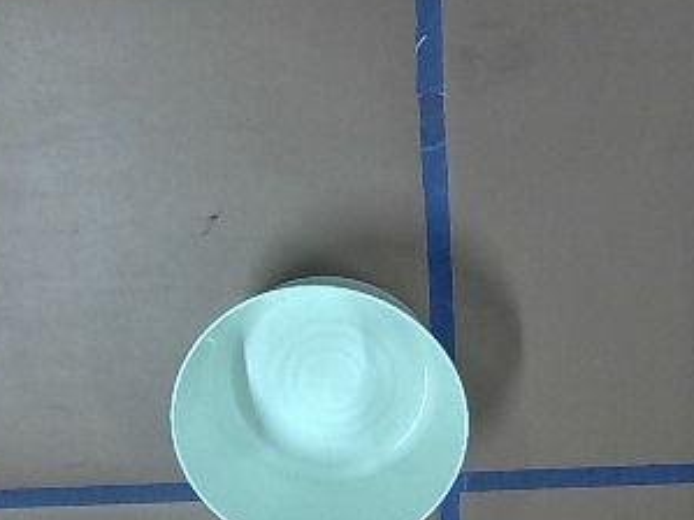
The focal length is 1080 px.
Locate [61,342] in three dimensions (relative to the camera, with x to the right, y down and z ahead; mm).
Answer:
(-124, 36, 481)

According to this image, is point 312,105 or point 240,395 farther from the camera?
point 240,395

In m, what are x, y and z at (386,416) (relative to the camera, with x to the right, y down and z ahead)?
(0.018, 0.069, 0.477)

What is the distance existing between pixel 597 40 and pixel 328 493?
225 mm

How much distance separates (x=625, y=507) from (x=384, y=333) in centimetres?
14.0

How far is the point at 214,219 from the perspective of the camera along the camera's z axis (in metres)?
0.457

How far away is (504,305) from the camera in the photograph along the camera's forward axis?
459 millimetres

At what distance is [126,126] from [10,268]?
8.3 centimetres

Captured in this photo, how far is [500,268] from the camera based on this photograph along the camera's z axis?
454 millimetres

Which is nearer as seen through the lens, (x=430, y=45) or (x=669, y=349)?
(x=430, y=45)

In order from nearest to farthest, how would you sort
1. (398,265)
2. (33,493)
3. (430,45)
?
(430,45) < (398,265) < (33,493)

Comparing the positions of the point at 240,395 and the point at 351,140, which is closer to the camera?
the point at 351,140

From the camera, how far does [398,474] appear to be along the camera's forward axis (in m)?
0.470

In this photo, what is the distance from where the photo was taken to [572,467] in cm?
48.1

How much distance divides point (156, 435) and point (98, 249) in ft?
0.293

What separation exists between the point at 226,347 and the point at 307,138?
0.093m

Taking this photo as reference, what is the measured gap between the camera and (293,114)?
44.0 centimetres

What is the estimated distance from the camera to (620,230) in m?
0.444

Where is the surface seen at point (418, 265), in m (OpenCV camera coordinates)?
(0.031, 0.002, 0.456)

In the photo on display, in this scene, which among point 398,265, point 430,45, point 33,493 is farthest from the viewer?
point 33,493

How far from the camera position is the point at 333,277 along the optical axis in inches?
18.14

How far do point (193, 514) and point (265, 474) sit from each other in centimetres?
5.0

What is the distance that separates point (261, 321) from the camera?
0.465 m
